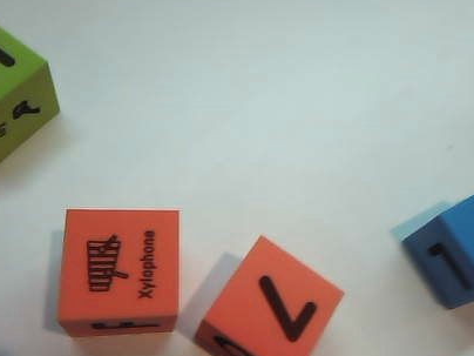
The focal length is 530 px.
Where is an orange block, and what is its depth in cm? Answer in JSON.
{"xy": [120, 253], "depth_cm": 24.6}
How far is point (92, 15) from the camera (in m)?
0.353
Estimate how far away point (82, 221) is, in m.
0.248
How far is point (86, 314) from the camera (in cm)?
23.3
